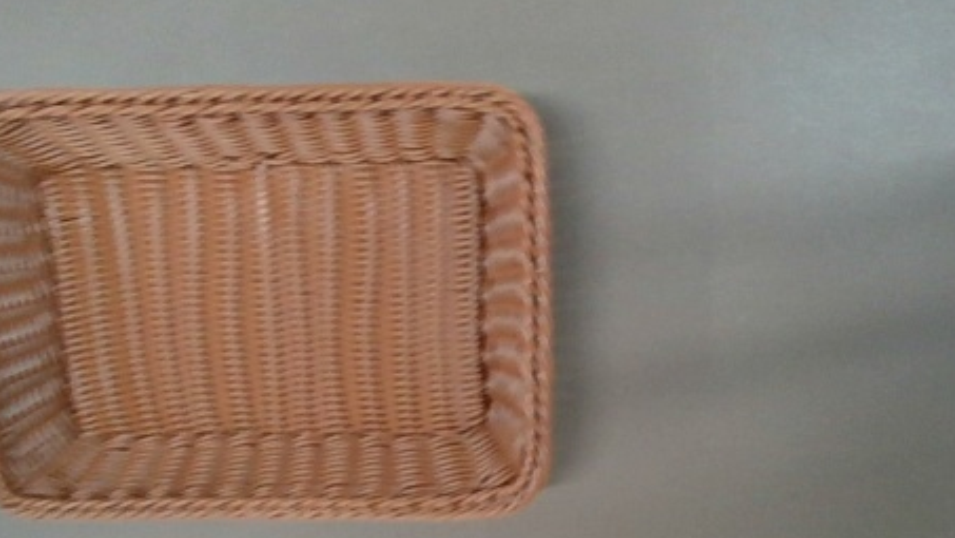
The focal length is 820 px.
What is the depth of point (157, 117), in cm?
45.2
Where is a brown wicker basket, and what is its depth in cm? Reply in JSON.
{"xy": [256, 302], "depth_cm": 51.9}
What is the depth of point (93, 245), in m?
0.514
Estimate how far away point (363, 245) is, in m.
0.510
